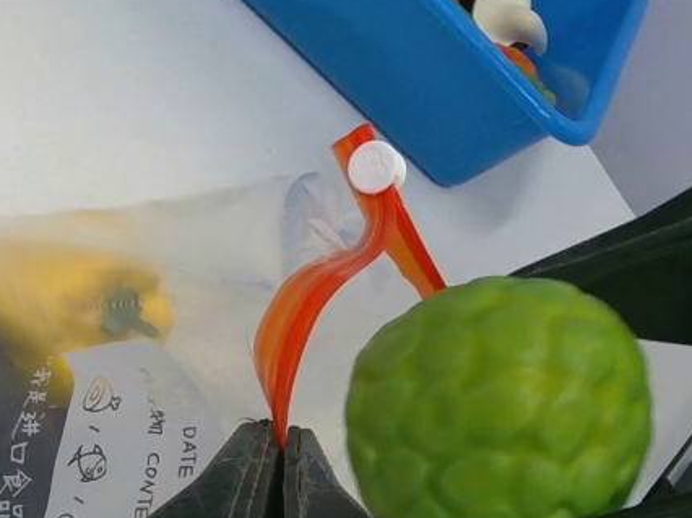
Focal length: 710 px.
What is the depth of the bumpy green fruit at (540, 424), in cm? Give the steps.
Physical size ≈ 6.7 cm
Opposite edges: (346, 424), (652, 424)
Apparent size = 652 - 346 = 306 px
Distance = focal length * physical size / apparent size = 710 * 6.7 / 306 = 15.5 cm
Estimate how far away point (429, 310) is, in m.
0.160
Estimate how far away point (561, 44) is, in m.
0.659
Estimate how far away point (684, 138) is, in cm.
72.0
